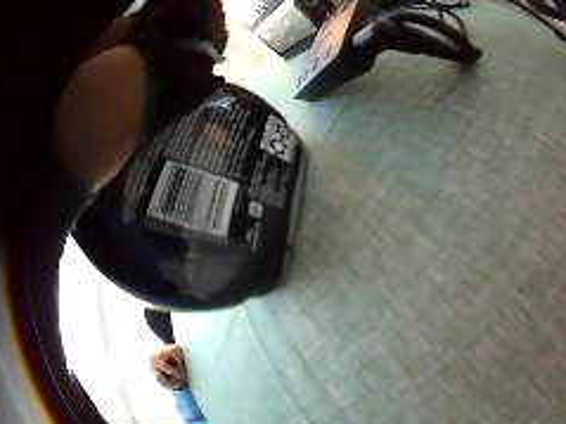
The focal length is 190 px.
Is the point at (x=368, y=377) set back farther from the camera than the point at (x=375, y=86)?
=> No.
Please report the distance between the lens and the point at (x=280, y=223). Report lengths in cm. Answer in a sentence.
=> The point at (x=280, y=223) appears at a camera distance of 9.5 centimetres.
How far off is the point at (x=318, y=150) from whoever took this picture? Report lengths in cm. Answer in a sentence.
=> The distance between the lens and the point at (x=318, y=150) is 10.1 centimetres.
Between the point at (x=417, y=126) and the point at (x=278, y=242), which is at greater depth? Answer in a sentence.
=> For the point at (x=417, y=126) versus the point at (x=278, y=242), the deeper object is the point at (x=278, y=242).
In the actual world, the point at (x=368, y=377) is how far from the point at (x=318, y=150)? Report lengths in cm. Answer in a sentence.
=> Measured point to point, the point at (x=368, y=377) and the point at (x=318, y=150) are 11.0 centimetres apart.
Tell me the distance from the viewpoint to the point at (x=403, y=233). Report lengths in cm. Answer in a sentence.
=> Along the camera's viewing axis, the point at (x=403, y=233) is 5.4 centimetres out.
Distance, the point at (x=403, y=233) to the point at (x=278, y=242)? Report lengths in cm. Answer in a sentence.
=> Taking depth into account, the point at (x=403, y=233) and the point at (x=278, y=242) are 5.9 centimetres apart.
